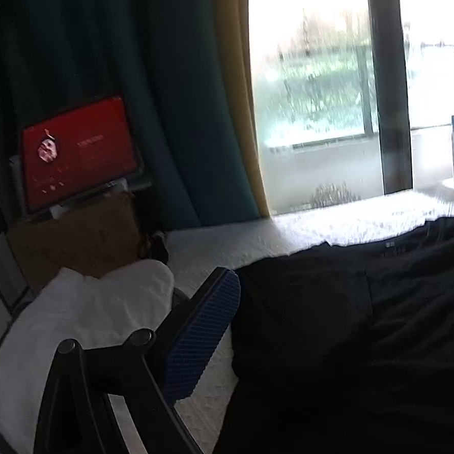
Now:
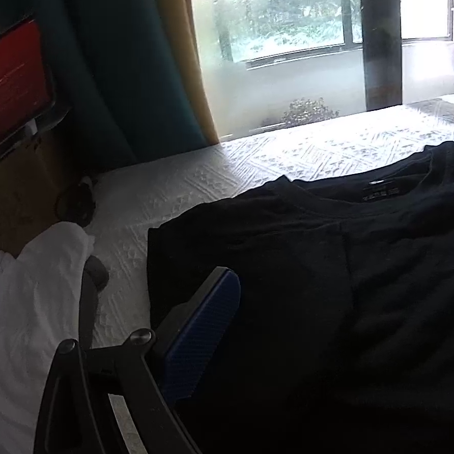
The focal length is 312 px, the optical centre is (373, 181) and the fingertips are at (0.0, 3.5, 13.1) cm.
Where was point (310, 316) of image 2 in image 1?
[345, 319]
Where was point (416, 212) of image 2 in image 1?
[415, 261]
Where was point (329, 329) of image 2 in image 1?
[356, 325]
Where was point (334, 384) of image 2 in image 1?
[358, 355]
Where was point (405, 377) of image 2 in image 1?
[404, 352]
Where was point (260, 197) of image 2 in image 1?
[309, 254]
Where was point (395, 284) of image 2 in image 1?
[400, 303]
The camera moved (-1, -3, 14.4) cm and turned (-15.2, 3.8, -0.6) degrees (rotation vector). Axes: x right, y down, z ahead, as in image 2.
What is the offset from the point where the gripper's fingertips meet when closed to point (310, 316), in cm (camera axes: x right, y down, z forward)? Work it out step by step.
Match in image 1: (345, 319)
Lens distortion: noticeable, but triangulation still works here
Without the rotation = (345, 319) rotated by (15.2, -3.8, 0.6) degrees = (326, 229)
Disparity in y = 229 - 316 = -87 px
Pixels from centre = 229 - 181 = 48 px
Depth = (focal length * move down - pixels from centre * move ahead) / disparity = (312 * (-3) - 48 * 14.4) / (-87) = (-936 - 691.2) / (-87) = -1627.2 / (-87) = 18.7 cm
Right of the camera ~ -4.1 cm
Down from the camera ~ 8.8 cm
From the fingertips = (right, down, depth) - fingertips = (-4.1, 8.8, 18.7) - (0.0, 3.5, 13.1) = (-4.1, 5.3, 5.6) cm
Between the fingers? no
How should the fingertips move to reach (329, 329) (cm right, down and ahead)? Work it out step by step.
Match in image 1: (356, 325)
Lens distortion: noticeable, but triangulation still works here
Without the rotation = (356, 325) rotated by (15.2, -3.8, 0.6) degrees = (336, 234)
Disparity in y = 234 - 329 = -95 px
Pixels from centre = 234 - 181 = 53 px
Depth = (focal length * move down - pixels from centre * move ahead) / disparity = (312 * (-3) - 53 * 14.4) / (-95) = (-936 - 763.2) / (-95) = -1699.2 / (-95) = 17.9 cm
Right of the camera ~ -2.8 cm
Down from the camera ~ 9.2 cm
From the fingertips = (right, down, depth) - fingertips = (-2.8, 9.2, 17.9) - (0.0, 3.5, 13.1) = (-2.8, 5.7, 4.8) cm
Between the fingers? no
